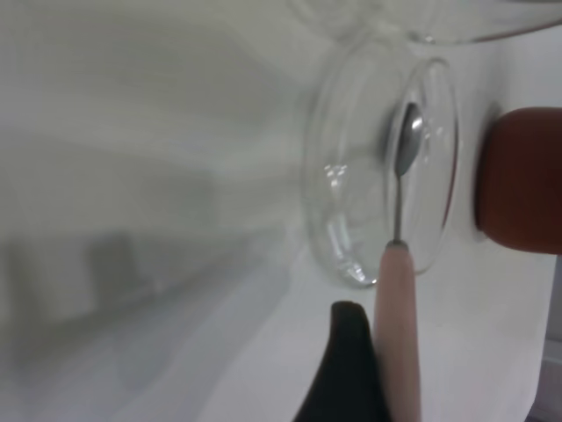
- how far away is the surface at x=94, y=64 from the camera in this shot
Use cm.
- The depth is 10.4cm.
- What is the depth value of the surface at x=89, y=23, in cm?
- The depth is 10.2cm.
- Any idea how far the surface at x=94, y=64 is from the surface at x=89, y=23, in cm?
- It's about 0.7cm.
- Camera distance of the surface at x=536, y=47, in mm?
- Roughly 467mm.
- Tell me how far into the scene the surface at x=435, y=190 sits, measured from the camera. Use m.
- About 0.283m from the camera.
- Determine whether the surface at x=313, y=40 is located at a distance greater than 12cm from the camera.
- yes
